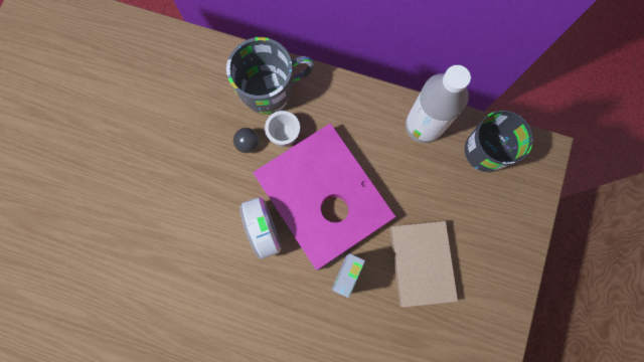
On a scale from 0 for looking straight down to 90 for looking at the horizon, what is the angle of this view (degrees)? Around 11 deg.
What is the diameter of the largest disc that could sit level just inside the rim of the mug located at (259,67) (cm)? Around 8.4 cm.
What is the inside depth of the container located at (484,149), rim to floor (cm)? Around 7.0 cm.
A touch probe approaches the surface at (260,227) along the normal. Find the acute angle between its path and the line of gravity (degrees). Around 7 deg.
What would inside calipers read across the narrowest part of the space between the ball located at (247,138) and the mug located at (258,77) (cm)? Around 2.9 cm.
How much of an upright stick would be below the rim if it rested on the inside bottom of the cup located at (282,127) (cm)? Around 3.6 cm.
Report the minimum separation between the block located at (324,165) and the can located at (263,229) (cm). Around 0.8 cm.
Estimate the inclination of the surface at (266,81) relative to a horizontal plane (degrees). Around 0 deg.
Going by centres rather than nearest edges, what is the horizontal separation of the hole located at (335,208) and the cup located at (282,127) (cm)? Around 14.5 cm.
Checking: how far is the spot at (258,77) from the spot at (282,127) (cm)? Around 9.1 cm.
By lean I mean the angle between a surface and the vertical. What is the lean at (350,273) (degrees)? Around 90 deg.
